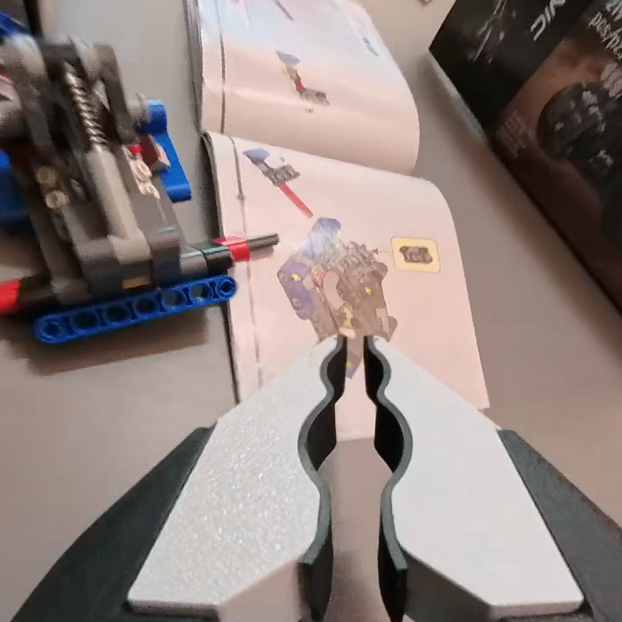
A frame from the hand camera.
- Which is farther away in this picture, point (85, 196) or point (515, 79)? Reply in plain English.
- Point (515, 79), by depth.
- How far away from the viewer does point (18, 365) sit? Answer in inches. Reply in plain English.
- Maybe 5.5 inches.
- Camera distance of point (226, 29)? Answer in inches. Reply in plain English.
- Roughly 9.0 inches.
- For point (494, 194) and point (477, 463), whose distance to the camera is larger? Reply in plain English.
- point (494, 194)
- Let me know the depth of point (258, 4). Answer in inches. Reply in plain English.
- Maybe 10.1 inches.
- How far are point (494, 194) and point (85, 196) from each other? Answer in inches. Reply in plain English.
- They're about 8.6 inches apart.
